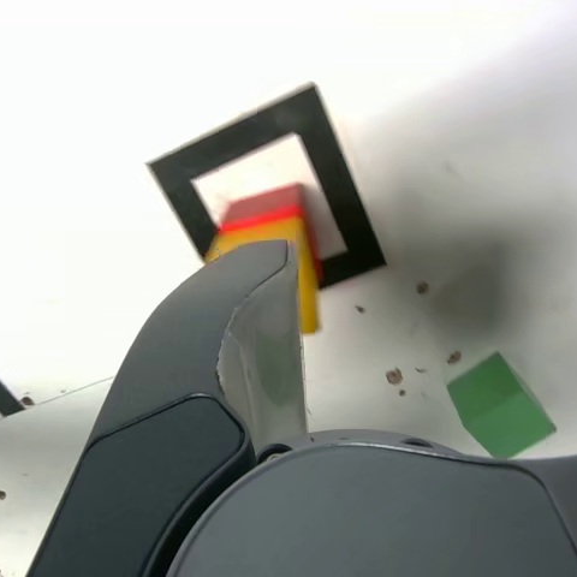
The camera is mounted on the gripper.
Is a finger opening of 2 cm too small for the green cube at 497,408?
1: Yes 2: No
1

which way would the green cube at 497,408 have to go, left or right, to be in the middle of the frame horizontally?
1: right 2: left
2

